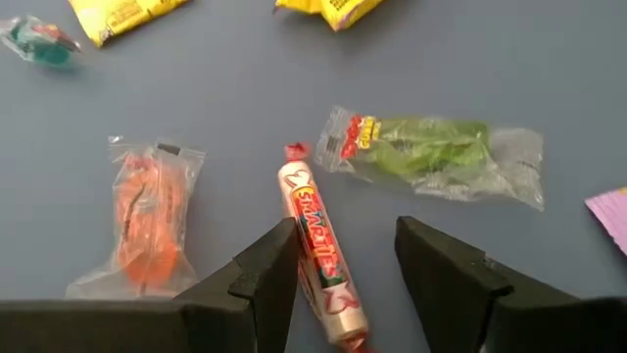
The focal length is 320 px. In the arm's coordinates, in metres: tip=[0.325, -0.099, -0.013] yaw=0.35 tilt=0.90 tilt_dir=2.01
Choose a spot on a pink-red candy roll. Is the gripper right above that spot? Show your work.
Pink-red candy roll: at (318, 249)
Spot straight below the gripper: (345, 236)
Offset right in the picture ≈ -0.008 m
Offset up in the picture ≈ -0.008 m
Picture right, in the arm's axes = (cos(yaw), sin(yaw)) = (cos(0.35), sin(0.35)) = (0.939, 0.343)
Picture up, in the arm's axes = (-sin(yaw), cos(yaw)) = (-0.343, 0.939)
Move = offset right · picture right + offset up · picture up = -0.008 · (0.939, 0.343) + (-0.008) · (-0.343, 0.939) = (-0.005, -0.010) m
Target = tip + move = (0.325, -0.099) + (-0.005, -0.010) = (0.320, -0.109) m
Distance to move = √((-0.005)² + (-0.010)²) = 0.011 m
Lined up (within 0.02 m)? 0.011 < 0.02, so yes
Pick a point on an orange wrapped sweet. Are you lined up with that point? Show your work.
Orange wrapped sweet: at (145, 213)
Spot straight below the gripper: (345, 236)
Offset right in the picture ≈ -0.071 m
Offset up in the picture ≈ 0.008 m
Picture right, in the arm's axes = (cos(yaw), sin(yaw)) = (cos(0.35), sin(0.35)) = (0.939, 0.343)
Picture up, in the arm's axes = (-sin(yaw), cos(yaw)) = (-0.343, 0.939)
Move = offset right · picture right + offset up · picture up = -0.071 · (0.939, 0.343) + 0.008 · (-0.343, 0.939) = (-0.069, -0.017) m
Target = tip + move = (0.325, -0.099) + (-0.069, -0.017) = (0.256, -0.116) m
Distance to move = √((-0.069)² + (-0.017)²) = 0.071 m
Lined up (within 0.02 m)? 0.071 ≥ 0.02, so no
